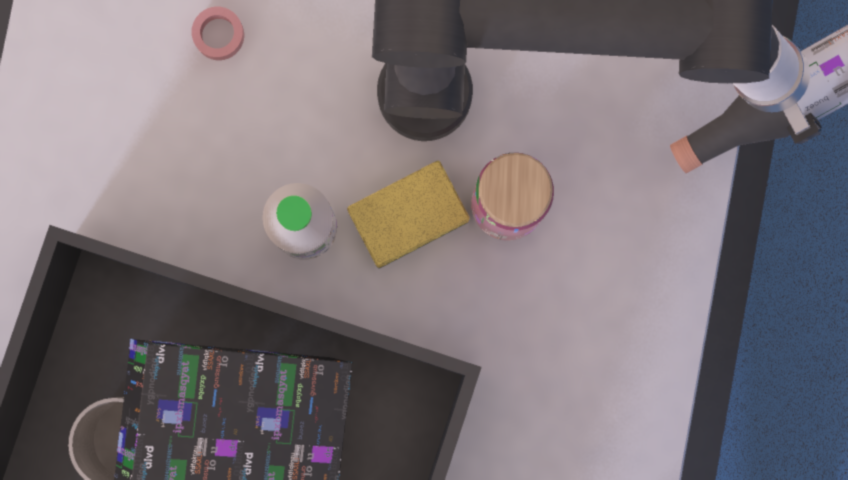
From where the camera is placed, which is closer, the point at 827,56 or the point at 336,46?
the point at 827,56

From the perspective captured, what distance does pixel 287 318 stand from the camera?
1717 mm

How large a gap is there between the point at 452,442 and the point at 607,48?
41.7cm

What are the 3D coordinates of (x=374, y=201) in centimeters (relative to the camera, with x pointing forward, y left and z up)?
(170.0, 4.6, 3.6)

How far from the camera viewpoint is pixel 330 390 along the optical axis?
1607 millimetres

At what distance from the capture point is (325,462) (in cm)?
160.7

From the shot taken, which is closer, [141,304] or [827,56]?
[827,56]

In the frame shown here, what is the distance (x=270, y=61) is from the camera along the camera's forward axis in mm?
1738

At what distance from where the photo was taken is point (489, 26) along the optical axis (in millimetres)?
1316

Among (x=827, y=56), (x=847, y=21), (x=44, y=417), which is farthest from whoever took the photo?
(x=847, y=21)

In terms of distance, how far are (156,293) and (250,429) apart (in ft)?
0.683

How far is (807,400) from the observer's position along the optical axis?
6.663 ft

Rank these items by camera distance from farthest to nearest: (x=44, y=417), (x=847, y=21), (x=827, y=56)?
1. (x=847, y=21)
2. (x=44, y=417)
3. (x=827, y=56)

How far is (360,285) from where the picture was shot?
1723 millimetres

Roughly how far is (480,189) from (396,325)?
0.655 feet

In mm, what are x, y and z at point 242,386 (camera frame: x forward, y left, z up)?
(1572, 156, -126)

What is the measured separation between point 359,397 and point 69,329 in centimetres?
28.0

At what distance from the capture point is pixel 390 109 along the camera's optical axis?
158.5cm

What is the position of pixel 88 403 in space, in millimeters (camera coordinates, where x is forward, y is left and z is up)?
(1711, 314, -153)

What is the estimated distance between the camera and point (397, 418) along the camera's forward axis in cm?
171.1

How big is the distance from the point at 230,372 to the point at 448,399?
0.791ft

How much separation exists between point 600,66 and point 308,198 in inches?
13.01
